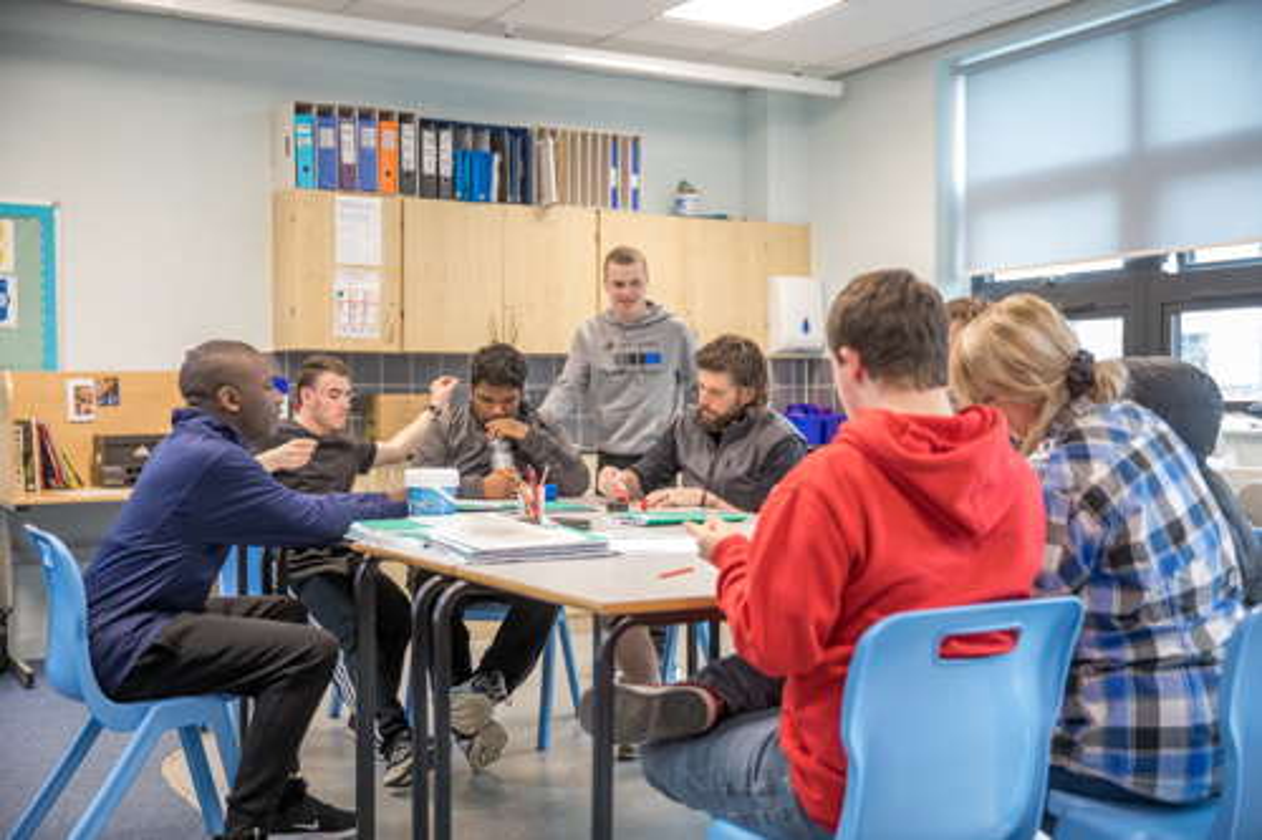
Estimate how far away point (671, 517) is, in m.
3.211
